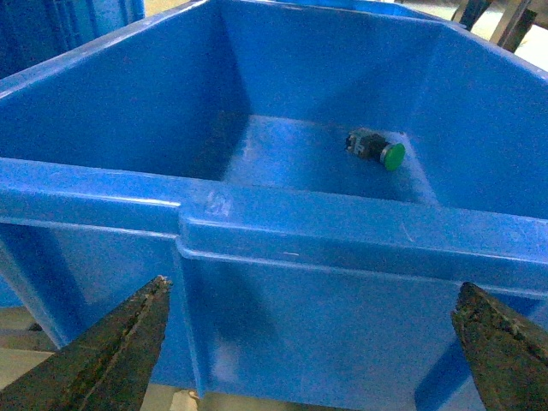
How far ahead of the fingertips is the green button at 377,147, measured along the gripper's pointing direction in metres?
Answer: 0.376 m.
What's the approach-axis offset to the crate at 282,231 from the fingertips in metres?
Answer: 0.008 m.
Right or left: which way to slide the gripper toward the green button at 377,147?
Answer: Right.
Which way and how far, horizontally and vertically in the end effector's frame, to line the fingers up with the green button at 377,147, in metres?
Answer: Right: 0.118 m, down: 0.088 m.
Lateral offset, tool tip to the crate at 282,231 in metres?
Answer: Left: 0.008 m.
